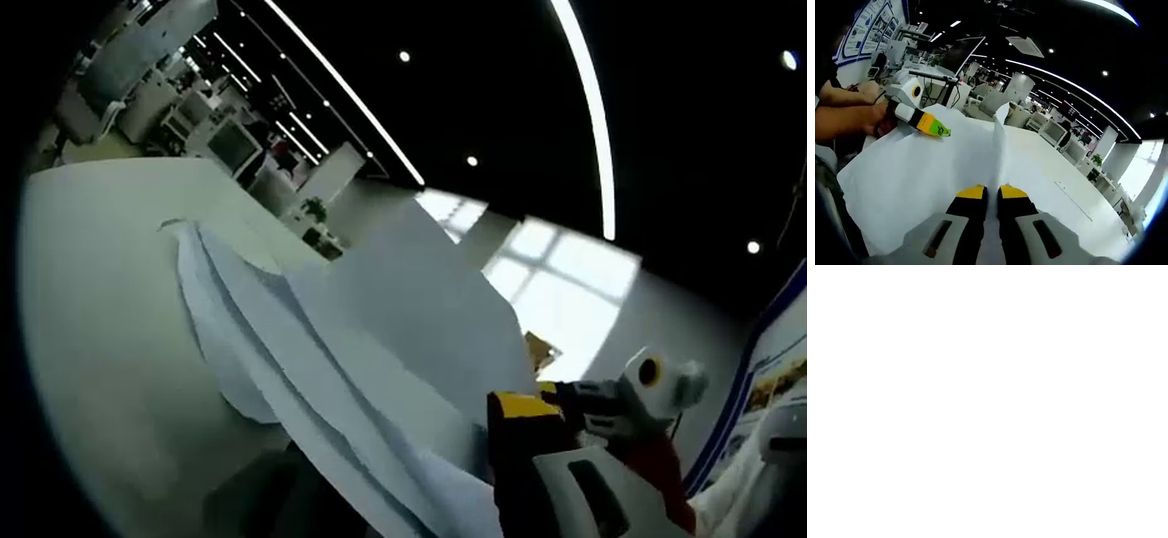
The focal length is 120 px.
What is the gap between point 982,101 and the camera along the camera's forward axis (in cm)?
212.4

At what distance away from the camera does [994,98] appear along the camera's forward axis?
2063mm

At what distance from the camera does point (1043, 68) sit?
375.8 cm

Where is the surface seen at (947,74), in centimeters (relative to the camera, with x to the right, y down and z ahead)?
(-20.9, -28.3, 47.0)

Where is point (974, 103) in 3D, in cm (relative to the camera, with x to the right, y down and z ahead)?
(-33.1, -60.5, 219.0)

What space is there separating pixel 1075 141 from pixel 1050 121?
2.289 feet

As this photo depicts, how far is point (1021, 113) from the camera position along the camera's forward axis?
3.542 m

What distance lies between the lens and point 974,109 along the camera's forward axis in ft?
6.730

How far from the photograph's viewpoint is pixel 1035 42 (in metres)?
2.076

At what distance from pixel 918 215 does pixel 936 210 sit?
0.053m

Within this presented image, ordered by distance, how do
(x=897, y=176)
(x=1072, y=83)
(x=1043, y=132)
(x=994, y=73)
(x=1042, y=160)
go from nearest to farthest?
(x=897, y=176), (x=1042, y=160), (x=1043, y=132), (x=1072, y=83), (x=994, y=73)

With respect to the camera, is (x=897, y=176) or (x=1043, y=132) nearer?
(x=897, y=176)

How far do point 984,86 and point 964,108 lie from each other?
1.253 meters

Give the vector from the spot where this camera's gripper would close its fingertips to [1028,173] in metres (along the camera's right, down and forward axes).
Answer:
(0.112, 0.080, 0.234)

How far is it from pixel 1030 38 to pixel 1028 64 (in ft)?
7.886

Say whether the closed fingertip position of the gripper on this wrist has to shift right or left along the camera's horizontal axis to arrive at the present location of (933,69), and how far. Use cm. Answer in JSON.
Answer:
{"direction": "left", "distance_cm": 32.1}

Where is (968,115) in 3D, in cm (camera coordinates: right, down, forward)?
(-35.3, -28.9, 173.6)

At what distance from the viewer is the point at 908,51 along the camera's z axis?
8.386 feet

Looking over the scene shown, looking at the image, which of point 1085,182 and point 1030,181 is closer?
point 1030,181

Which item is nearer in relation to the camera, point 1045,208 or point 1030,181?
point 1045,208

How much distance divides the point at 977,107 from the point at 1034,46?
2.202m

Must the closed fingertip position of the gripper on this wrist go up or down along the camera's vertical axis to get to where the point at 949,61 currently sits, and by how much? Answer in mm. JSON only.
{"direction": "up", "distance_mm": 457}

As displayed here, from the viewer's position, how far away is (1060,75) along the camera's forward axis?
3414 mm

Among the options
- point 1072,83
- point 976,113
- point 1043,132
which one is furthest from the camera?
point 1072,83

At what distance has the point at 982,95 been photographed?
276.5 cm

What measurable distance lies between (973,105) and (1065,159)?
1.912m

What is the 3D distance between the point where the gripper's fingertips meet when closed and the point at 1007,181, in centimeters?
17.2
